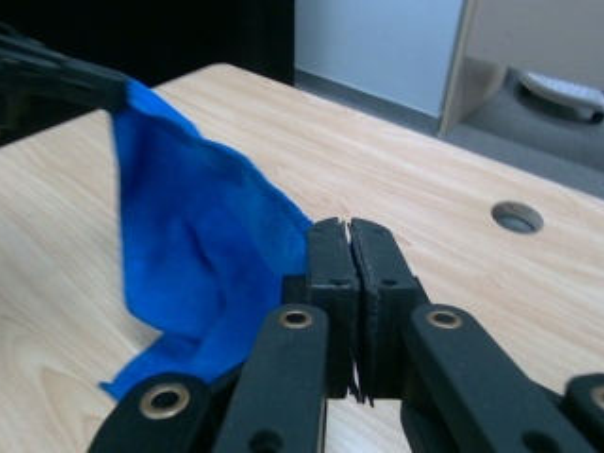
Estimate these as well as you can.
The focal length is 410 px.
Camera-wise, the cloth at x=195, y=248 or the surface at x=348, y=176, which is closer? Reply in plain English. Going with the cloth at x=195, y=248.
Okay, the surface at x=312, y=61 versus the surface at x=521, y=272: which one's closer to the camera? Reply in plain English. The surface at x=521, y=272.
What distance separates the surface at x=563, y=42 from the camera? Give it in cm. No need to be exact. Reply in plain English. Close to 124 centimetres.
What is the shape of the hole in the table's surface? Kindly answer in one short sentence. The hole in the table's surface is round.
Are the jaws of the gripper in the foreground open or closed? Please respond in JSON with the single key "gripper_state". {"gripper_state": "closed"}
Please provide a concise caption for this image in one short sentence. Black robotic grippers handle a blue cloth above a light wooden table.
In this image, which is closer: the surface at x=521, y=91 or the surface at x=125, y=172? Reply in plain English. Closer: the surface at x=125, y=172
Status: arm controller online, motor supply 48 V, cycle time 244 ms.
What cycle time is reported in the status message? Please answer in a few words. 244 ms
